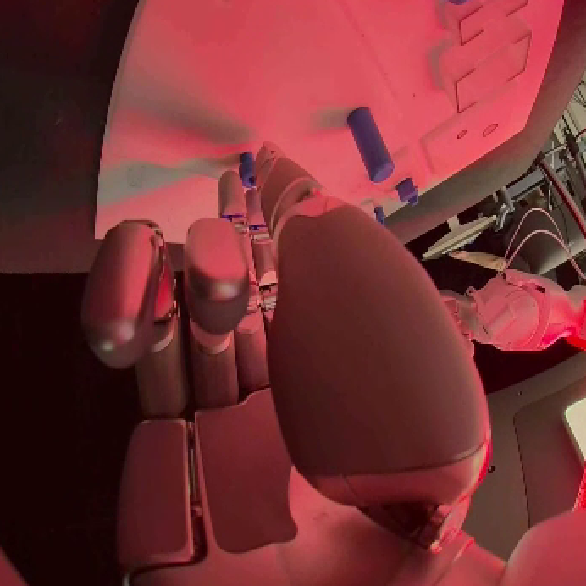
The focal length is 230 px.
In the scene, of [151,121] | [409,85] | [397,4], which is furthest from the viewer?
[409,85]

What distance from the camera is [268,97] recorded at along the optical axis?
105 millimetres

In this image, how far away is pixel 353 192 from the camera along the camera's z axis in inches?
9.56

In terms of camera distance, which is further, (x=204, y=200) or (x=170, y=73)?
(x=204, y=200)

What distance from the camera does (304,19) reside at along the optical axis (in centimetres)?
7.0

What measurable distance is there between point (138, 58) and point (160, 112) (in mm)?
29

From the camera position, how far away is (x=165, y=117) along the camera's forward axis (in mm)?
95

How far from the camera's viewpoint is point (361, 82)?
0.11 metres

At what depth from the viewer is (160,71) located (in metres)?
0.07

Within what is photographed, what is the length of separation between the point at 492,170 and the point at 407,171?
0.976 feet

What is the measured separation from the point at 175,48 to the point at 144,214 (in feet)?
0.40

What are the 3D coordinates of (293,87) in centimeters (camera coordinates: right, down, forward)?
(-0.1, -9.0, 10.4)

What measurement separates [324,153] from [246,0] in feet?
0.38

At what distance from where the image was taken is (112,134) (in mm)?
89

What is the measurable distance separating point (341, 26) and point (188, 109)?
0.278ft

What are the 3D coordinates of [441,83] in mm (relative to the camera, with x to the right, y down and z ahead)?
(110, -121, 116)

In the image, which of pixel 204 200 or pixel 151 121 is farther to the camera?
pixel 204 200

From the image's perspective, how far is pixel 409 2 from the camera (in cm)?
6.3

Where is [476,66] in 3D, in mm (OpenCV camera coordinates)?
(115, -109, 82)

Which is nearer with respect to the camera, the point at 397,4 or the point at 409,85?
the point at 397,4

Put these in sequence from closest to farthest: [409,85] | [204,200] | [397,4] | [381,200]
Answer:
[397,4] < [409,85] < [204,200] < [381,200]

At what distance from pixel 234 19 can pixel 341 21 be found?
1.97 inches

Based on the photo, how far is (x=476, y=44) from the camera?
71mm
